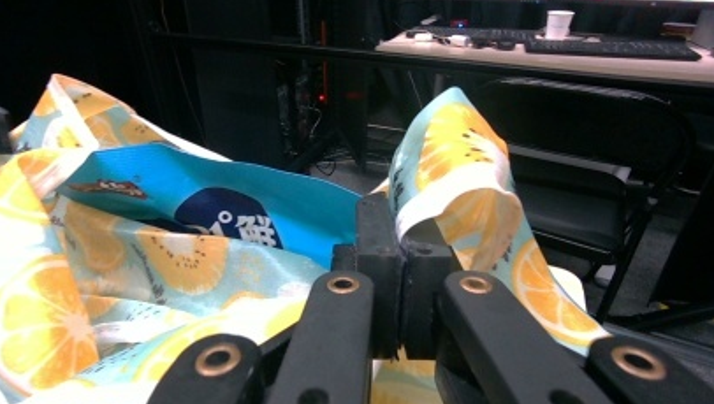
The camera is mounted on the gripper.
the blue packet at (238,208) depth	17.2 cm.
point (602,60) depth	103.2 cm.
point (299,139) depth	203.4 cm.
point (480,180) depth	9.2 cm.
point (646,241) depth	156.0 cm.
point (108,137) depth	18.8 cm.
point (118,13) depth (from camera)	130.6 cm.
